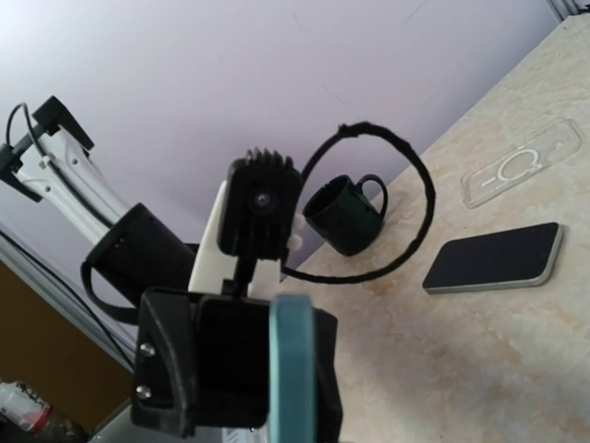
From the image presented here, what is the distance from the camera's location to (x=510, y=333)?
1.180ft

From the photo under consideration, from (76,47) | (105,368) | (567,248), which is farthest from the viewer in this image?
(105,368)

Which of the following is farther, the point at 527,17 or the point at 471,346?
the point at 527,17

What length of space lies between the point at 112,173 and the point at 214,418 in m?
0.600

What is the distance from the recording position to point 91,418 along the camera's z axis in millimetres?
1350

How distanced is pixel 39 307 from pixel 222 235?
4.112 ft

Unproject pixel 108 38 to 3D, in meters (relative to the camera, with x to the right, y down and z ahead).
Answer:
(-0.285, -0.287, 0.681)

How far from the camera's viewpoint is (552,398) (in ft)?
0.944

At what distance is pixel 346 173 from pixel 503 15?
41.1 centimetres

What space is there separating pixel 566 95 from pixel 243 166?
1.729ft

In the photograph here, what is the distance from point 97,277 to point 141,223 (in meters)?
0.543

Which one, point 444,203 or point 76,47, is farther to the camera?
point 76,47

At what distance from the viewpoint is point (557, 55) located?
0.651 m

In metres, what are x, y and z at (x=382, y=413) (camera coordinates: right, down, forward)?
(0.082, 0.170, 0.398)

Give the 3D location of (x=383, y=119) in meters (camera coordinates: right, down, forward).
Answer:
(0.160, -0.175, 0.788)

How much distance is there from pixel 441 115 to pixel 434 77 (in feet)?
0.223

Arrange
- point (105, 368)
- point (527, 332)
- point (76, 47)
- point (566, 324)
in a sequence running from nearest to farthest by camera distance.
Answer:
point (566, 324), point (527, 332), point (76, 47), point (105, 368)

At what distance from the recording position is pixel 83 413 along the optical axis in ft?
4.400

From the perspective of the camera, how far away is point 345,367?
1.598ft

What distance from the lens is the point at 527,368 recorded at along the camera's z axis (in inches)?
12.67

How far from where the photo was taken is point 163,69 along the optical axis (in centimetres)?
71.0

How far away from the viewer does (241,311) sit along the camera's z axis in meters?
0.233
